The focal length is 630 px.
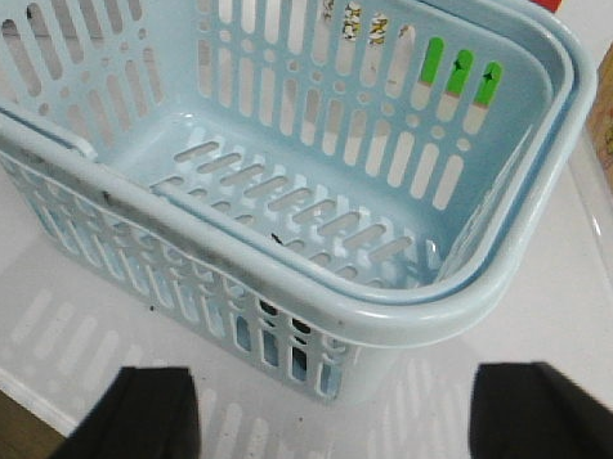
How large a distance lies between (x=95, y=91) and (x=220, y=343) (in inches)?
7.70

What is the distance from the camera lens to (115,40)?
0.438 m

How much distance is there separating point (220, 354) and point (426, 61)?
0.779ft

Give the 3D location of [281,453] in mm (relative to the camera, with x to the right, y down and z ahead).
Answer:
(-15, 136, 383)

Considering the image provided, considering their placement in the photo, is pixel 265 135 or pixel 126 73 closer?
pixel 126 73

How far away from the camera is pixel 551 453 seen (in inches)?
3.46

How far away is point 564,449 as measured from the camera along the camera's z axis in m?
0.089

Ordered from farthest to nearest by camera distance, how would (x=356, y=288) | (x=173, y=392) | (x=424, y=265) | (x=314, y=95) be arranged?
1. (x=314, y=95)
2. (x=424, y=265)
3. (x=356, y=288)
4. (x=173, y=392)

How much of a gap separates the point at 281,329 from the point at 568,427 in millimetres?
239

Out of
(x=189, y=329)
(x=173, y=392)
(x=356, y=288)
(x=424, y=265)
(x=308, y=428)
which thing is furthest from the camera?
(x=424, y=265)

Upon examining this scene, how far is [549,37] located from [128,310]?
30.9 centimetres

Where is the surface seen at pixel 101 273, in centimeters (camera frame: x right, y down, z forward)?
(-13.8, 2.9, 42.9)

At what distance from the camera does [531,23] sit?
0.346 metres

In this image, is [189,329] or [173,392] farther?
[189,329]

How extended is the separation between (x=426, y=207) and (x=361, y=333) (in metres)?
0.249

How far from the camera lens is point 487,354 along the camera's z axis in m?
0.433

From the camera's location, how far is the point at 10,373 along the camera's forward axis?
1.319 feet

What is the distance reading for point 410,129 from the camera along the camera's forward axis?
431 millimetres

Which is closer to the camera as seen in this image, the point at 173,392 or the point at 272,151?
the point at 173,392

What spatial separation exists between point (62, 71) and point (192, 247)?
222 mm

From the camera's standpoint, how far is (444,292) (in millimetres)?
240

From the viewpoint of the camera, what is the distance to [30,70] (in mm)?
415

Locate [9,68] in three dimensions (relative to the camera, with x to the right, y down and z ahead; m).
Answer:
(-0.167, -0.091, 0.366)
